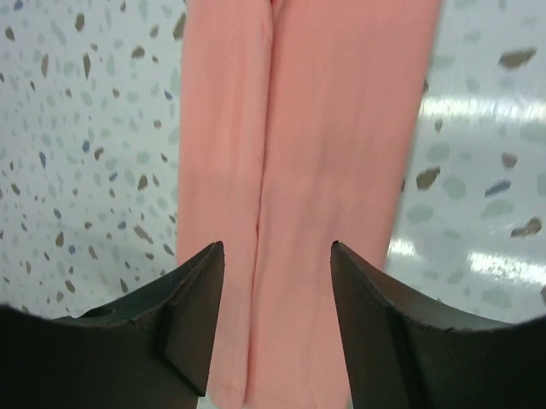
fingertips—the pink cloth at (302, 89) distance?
17.3 cm
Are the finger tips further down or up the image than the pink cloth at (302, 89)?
down
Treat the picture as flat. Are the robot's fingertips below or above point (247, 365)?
above
